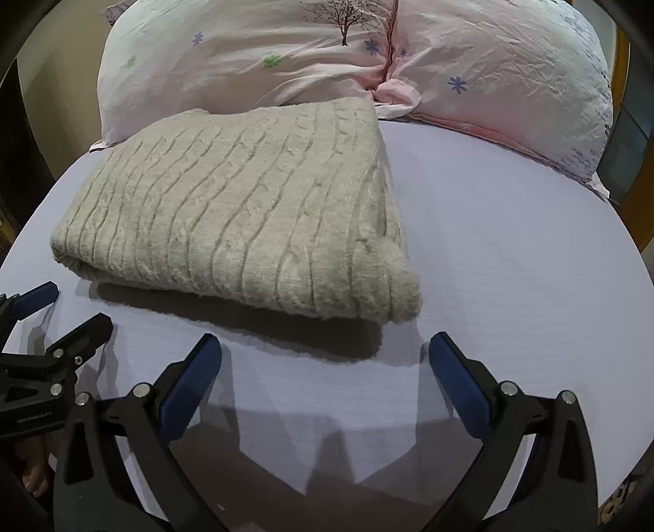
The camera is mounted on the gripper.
[request] Compare the depth of the point at (473, 338) and the point at (486, 201); which is closer to the camera?
[A] the point at (486, 201) [B] the point at (473, 338)
[reply] B
[request] Is the point at (257, 323) less than 7 centimetres out from the lens?
[A] Yes [B] No
[reply] B
[request] From where this photo was taken, how far away is the point at (263, 395)?
[A] 10.5 centimetres [B] 5.3 centimetres
[reply] A
